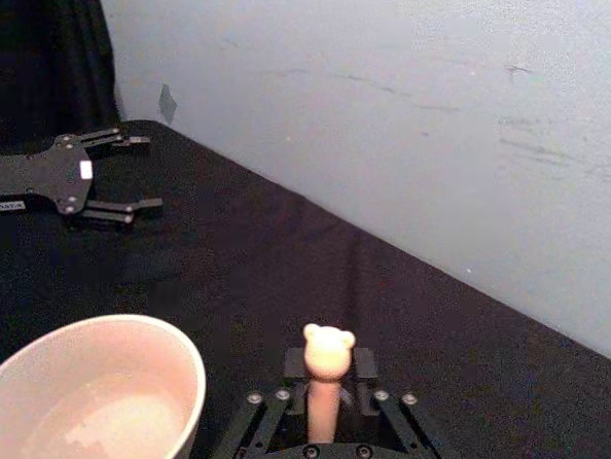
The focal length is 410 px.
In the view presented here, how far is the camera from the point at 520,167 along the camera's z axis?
35.9 cm

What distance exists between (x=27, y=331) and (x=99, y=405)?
0.435ft

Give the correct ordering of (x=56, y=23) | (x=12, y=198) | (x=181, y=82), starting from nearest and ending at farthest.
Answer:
(x=12, y=198) < (x=181, y=82) < (x=56, y=23)

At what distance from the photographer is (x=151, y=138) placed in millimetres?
755

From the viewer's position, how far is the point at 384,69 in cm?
41.9

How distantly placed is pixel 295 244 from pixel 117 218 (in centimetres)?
21.5

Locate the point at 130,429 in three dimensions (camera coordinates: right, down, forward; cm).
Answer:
(-12.2, 13.9, 28.0)

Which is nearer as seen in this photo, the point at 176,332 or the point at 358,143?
the point at 176,332

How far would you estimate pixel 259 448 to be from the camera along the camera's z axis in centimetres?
11.2

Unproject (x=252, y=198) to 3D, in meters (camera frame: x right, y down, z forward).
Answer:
(-0.075, -0.044, 0.575)

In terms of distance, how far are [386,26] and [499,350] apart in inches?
12.87

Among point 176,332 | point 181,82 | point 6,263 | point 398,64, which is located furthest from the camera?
point 181,82

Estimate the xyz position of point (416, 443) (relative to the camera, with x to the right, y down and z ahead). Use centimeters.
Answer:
(3.2, 6.2, 11.6)

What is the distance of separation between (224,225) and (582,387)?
1.326 ft

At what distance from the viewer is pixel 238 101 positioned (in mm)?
616

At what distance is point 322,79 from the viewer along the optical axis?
0.483 metres

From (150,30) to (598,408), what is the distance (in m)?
0.811

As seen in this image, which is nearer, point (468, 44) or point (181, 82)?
point (468, 44)

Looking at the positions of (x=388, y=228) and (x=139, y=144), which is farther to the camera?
(x=388, y=228)

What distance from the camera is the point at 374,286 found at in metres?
0.425

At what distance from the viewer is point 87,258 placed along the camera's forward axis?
17.86 inches

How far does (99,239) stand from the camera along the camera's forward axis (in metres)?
0.486

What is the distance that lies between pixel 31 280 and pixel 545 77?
0.518 m
